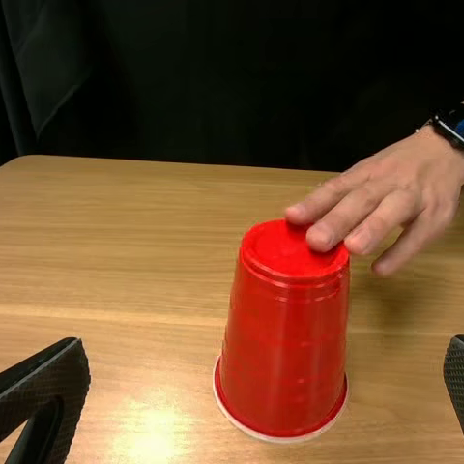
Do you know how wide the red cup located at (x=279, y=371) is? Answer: 0.069 meters
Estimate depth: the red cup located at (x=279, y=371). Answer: 0.208 meters
